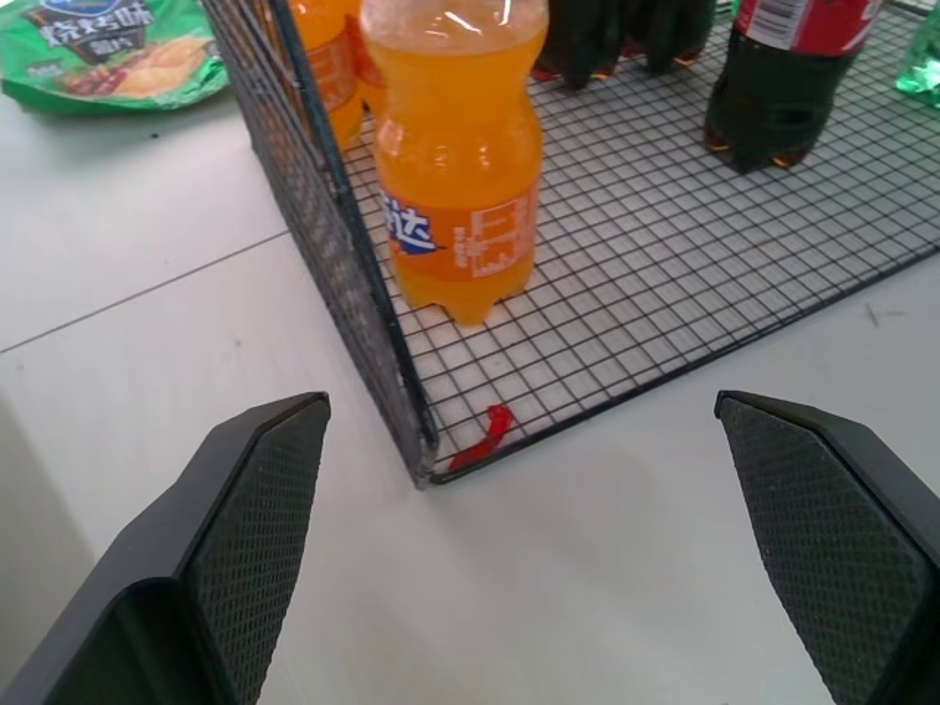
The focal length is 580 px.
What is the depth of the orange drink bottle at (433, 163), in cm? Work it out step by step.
Actual span ≈ 5.6 cm
Endpoints: (376, 163), (539, 163)
Apparent span = 539 − 376 = 163 px
Distance = focal length × actual span / apparent span = 580 × 5.6 / 163 = 19.9 cm
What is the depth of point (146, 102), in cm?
34.1
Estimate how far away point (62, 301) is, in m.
0.26
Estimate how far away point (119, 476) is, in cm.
21.1
